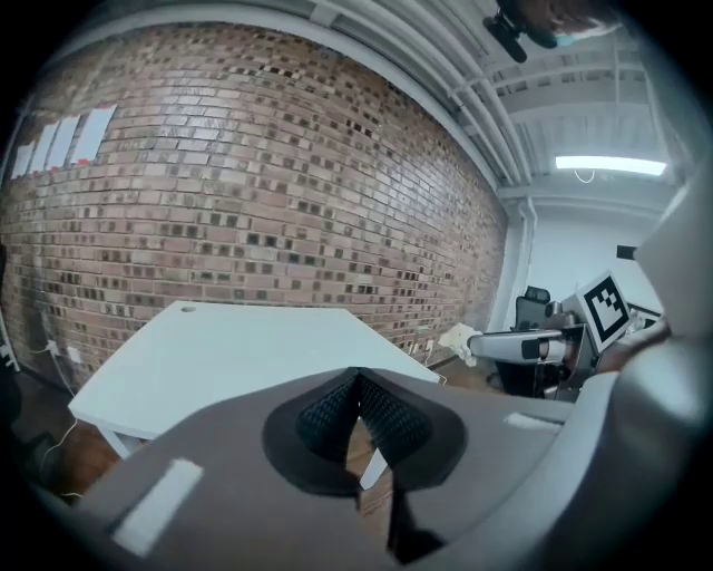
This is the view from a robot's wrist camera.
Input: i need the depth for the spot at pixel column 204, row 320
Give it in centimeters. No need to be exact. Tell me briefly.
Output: Approximately 44 cm.
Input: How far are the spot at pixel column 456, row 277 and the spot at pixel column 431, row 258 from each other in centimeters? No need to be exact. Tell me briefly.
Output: Looks like 48 cm.
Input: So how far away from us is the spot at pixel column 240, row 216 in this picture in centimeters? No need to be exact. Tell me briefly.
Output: 59 cm from the camera.
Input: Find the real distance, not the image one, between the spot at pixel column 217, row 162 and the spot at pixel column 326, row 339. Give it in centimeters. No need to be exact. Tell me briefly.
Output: It comes to 83 cm.
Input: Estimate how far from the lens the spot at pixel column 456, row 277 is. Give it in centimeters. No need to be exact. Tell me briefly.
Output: Roughly 149 cm from the viewpoint.
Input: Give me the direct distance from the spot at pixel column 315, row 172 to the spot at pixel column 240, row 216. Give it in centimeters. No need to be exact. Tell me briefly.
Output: Best guess: 40 cm.
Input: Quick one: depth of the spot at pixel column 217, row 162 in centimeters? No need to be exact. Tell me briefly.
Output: It's about 48 cm away.
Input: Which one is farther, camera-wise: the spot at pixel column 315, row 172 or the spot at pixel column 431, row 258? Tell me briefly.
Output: The spot at pixel column 431, row 258 is deeper.
